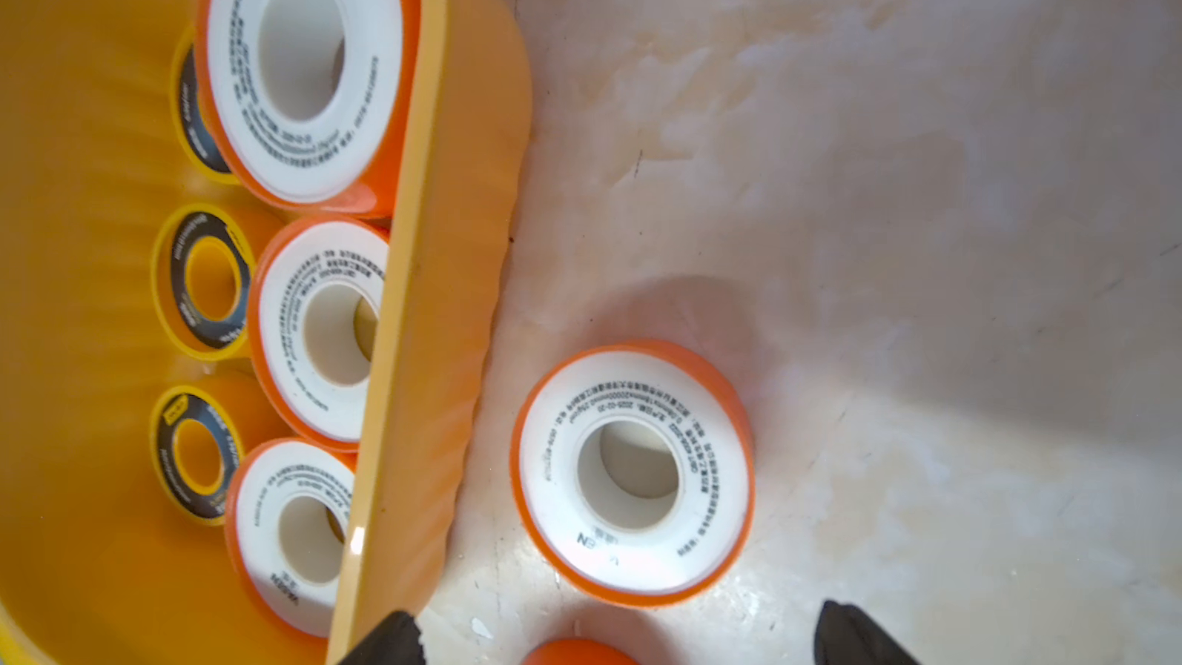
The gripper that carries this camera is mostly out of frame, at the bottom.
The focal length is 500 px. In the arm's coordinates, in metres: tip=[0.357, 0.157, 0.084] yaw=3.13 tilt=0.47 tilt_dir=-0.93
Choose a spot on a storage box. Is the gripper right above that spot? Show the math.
Storage box: pixel (448, 269)
Spot straight below the gripper: (676, 534)
Error right in the image ~ -0.054 m
Error up in the image ~ 0.068 m
Image right, in the arm's axes = (cos(yaw), sin(yaw)) = (cos(3.13), sin(3.13)) = (-1.000, 0.012)
Image up, in the arm's axes = (-sin(yaw), cos(yaw)) = (-0.012, -1.000)
Move = error right * image right + error up * image up = -0.054 * (-1.000, 0.012) + 0.068 * (-0.012, -1.000) = (0.053, -0.069) m
Target = tip + move = (0.357, 0.157) + (0.053, -0.069) = (0.410, 0.088) m
Distance to move = sqrt(0.053**2 + (-0.069)**2) = 0.087 m
Lined up (within 0.02 m)? 0.087 >= 0.02, so no
